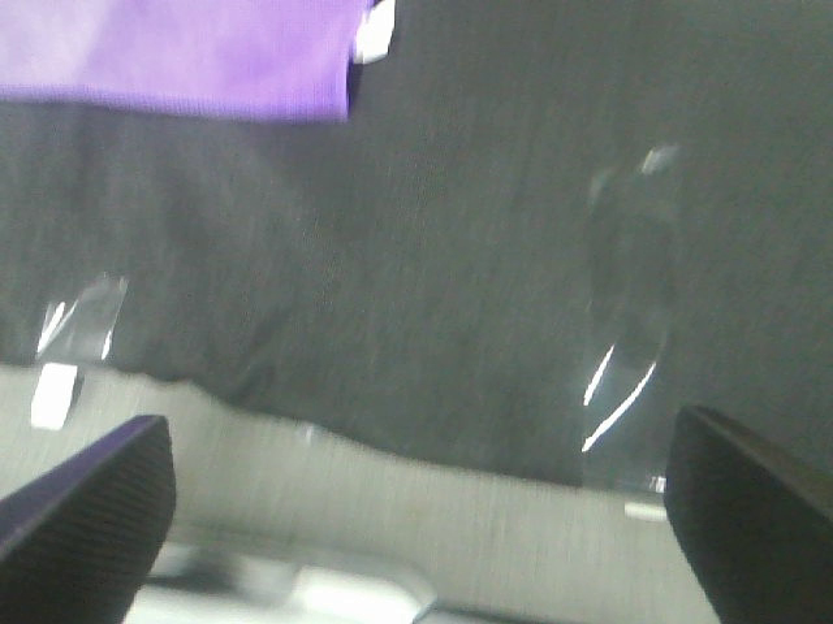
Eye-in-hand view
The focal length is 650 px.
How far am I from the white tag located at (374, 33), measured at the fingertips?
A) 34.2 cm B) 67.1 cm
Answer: A)
